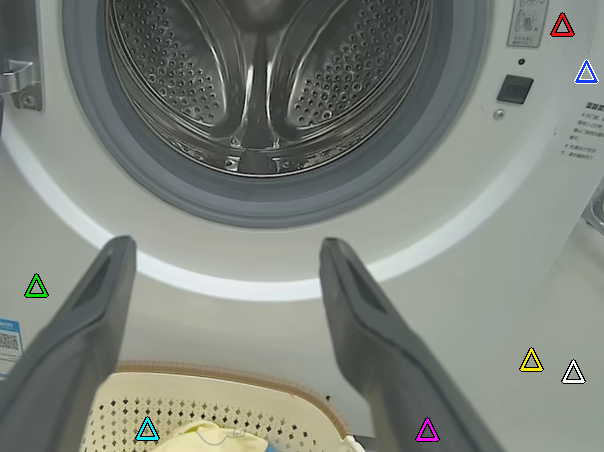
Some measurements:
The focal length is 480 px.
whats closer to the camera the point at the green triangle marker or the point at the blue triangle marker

In the depth comparison of the point at the green triangle marker and the point at the blue triangle marker, the closer one is the point at the blue triangle marker.

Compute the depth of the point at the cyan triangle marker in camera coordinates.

From the viewpoint of this photo, the point at the cyan triangle marker is 51.7 cm away.

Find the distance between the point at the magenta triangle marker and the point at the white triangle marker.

A straight line from the point at the magenta triangle marker to the point at the white triangle marker would be 91.0 cm long.

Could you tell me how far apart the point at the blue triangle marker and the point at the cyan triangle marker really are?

distance from the point at the blue triangle marker to the point at the cyan triangle marker is roughly 52.3 cm

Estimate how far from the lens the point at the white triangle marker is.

The distance between the lens and the point at the white triangle marker is 85.5 cm.

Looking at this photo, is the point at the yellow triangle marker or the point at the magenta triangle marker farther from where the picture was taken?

Between the point at the yellow triangle marker and the point at the magenta triangle marker, the greater distance from the camera belongs to the point at the yellow triangle marker.

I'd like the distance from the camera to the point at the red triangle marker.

The camera sees the point at the red triangle marker at a depth of 37.1 cm.

